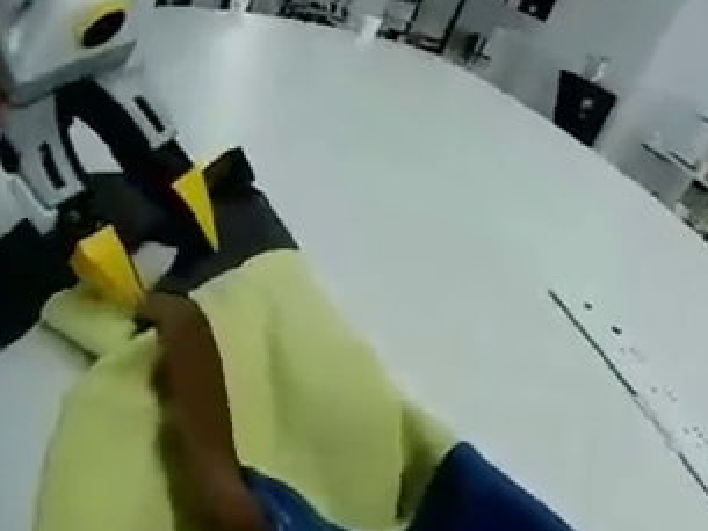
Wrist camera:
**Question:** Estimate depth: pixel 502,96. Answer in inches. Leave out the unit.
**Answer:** 53.0

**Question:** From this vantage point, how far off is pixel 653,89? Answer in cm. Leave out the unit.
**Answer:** 220.2

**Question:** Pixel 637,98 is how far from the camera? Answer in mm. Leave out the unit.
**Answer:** 2229

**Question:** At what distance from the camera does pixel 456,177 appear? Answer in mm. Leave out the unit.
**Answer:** 561

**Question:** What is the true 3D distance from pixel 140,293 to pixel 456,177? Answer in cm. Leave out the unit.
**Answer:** 41.9

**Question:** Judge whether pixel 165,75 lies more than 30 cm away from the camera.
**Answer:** yes

